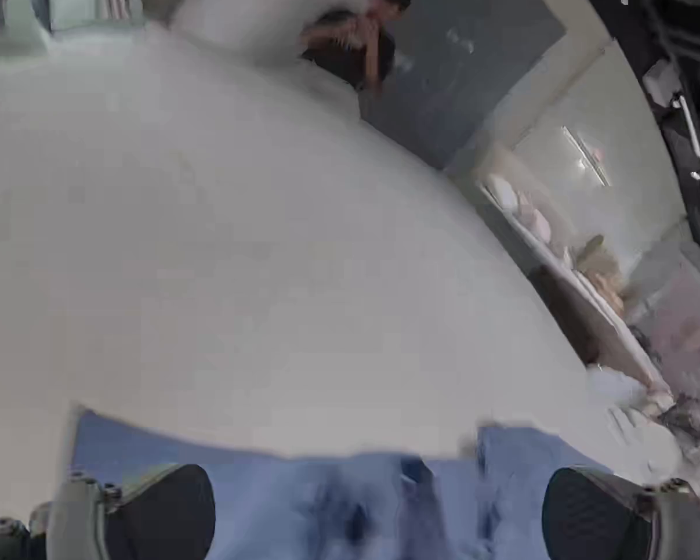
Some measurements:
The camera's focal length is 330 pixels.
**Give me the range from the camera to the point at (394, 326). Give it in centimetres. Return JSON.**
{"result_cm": 38.2}

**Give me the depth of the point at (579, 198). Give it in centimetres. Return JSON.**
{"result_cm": 335.8}

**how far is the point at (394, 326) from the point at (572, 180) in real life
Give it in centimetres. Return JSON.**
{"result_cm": 401.6}

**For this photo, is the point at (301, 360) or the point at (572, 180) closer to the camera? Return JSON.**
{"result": "point at (301, 360)"}

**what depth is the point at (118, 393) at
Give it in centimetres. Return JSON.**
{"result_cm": 16.3}

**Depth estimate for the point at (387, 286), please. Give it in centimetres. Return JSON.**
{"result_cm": 44.6}

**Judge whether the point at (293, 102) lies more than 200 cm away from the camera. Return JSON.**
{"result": false}

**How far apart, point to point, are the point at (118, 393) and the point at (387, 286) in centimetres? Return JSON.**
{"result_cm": 34.8}

